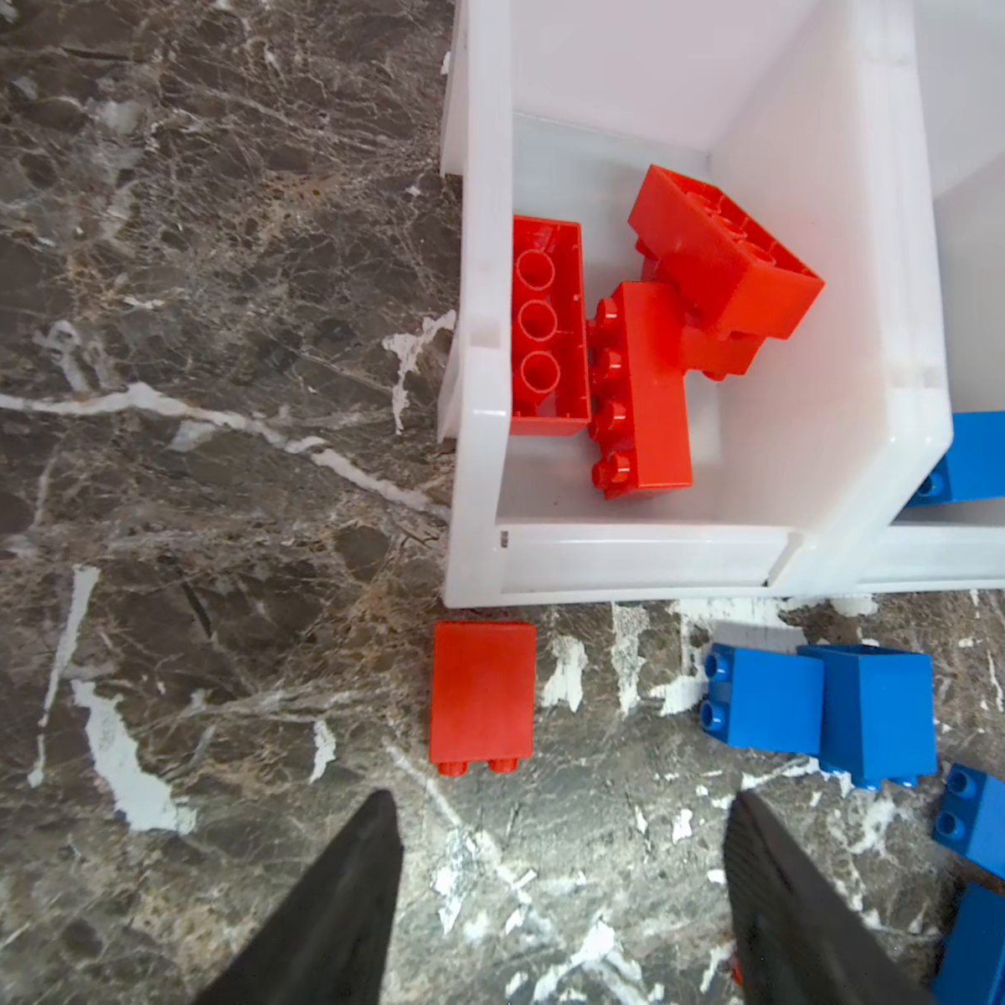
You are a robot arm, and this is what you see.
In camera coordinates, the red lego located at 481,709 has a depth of seven inches.
